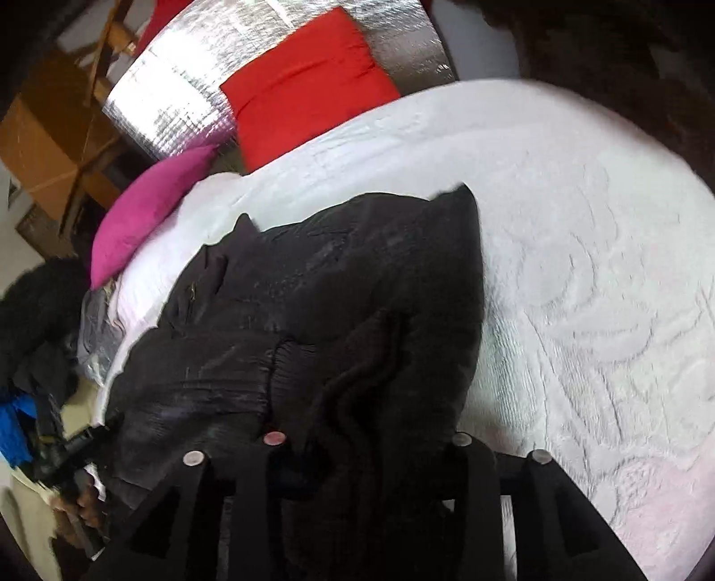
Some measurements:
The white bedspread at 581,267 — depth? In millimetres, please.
Maybe 115 millimetres.
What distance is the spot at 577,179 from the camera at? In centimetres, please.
That's 13.9 centimetres.
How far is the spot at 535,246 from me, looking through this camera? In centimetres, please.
Roughly 13.5 centimetres from the viewpoint.
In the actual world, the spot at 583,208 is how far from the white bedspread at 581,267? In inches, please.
~2.0 inches
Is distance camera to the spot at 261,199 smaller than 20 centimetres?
nope
